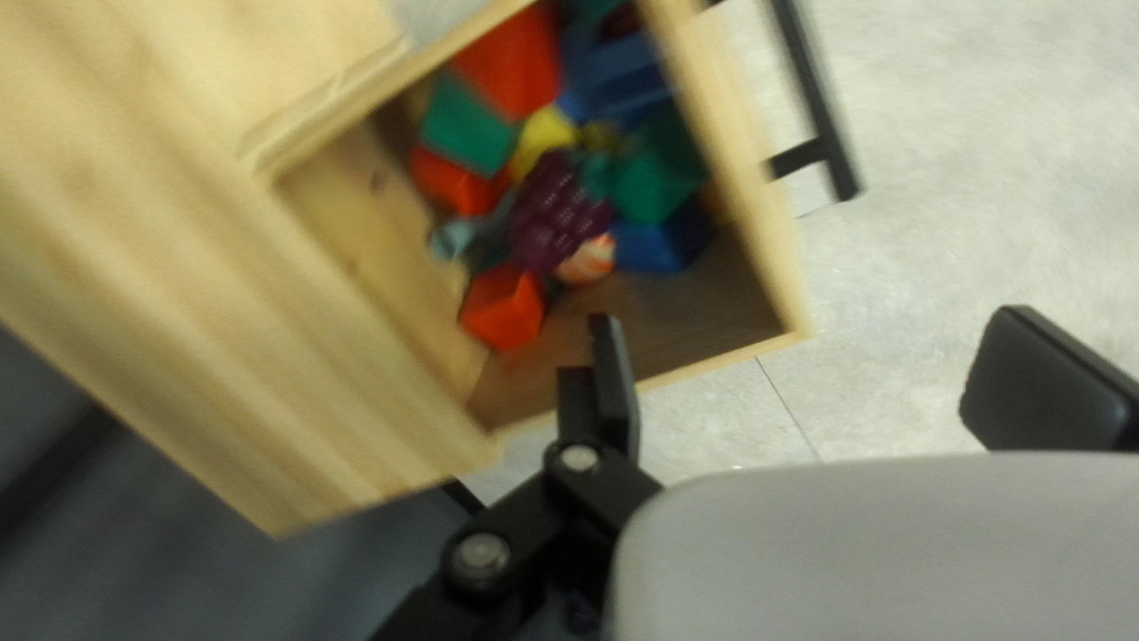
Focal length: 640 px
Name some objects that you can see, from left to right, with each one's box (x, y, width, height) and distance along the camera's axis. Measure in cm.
wooden cabinet: [0, 0, 807, 534]; 24.2 cm
red block: [411, 146, 100, 71]; 31.6 cm
green block: [420, 73, 101, 104]; 28.6 cm
red block: [451, 2, 110, 118]; 26.5 cm
red block: [460, 264, 84, 86]; 33.7 cm
yellow toy: [508, 104, 71, 79]; 30.8 cm
purple toy grapes: [509, 150, 106, 124]; 29.8 cm
orange striped toy: [555, 233, 61, 52]; 33.7 cm
blue block: [562, 26, 110, 102]; 27.6 cm
yellow toy: [580, 120, 46, 36]; 30.1 cm
blue block: [610, 197, 104, 76]; 30.8 cm
green block: [611, 102, 97, 122]; 27.8 cm

